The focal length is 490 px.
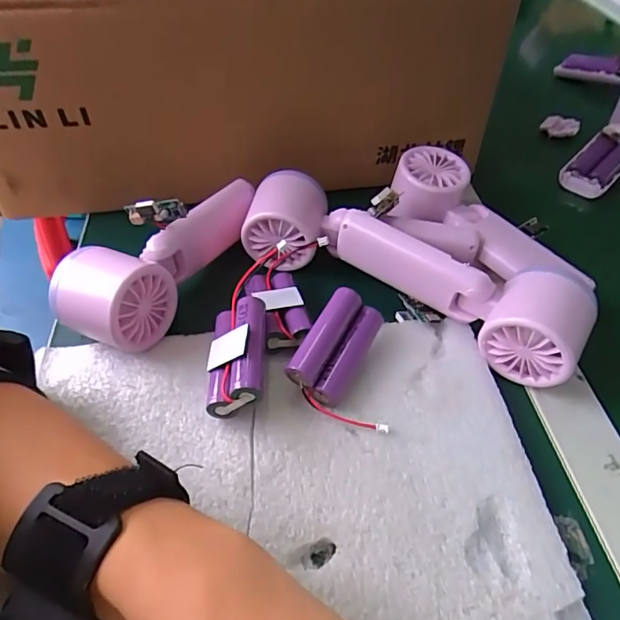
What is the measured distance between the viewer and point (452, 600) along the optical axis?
0.220 m

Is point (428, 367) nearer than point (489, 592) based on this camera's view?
No

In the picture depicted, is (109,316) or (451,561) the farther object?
(109,316)

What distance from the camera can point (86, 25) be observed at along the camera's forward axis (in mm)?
329

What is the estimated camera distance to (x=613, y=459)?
0.276 metres

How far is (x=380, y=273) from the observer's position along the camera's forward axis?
34.4cm

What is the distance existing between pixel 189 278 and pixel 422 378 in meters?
0.173

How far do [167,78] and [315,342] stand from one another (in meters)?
0.270

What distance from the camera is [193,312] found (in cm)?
37.1

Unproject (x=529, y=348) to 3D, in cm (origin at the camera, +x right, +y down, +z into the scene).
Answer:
(12.8, 2.3, 28.8)

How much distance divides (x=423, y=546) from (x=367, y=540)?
27mm

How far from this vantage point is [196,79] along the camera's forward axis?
408 millimetres

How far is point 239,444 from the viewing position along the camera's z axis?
10.42 inches

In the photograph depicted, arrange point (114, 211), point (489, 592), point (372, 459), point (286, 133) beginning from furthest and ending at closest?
1. point (286, 133)
2. point (114, 211)
3. point (372, 459)
4. point (489, 592)

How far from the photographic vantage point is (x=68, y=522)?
0.172 m

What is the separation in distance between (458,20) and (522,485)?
360 millimetres

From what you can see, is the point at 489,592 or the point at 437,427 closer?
the point at 489,592

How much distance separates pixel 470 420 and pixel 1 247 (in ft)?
5.819

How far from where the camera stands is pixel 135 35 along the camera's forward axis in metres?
0.346

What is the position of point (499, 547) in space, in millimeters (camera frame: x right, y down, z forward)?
(90, 113, 236)

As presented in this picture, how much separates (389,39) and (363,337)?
0.249m

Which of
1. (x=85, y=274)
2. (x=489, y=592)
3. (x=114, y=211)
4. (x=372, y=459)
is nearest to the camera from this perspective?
(x=489, y=592)

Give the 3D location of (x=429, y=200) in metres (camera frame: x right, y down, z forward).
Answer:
(0.088, -0.080, 0.361)
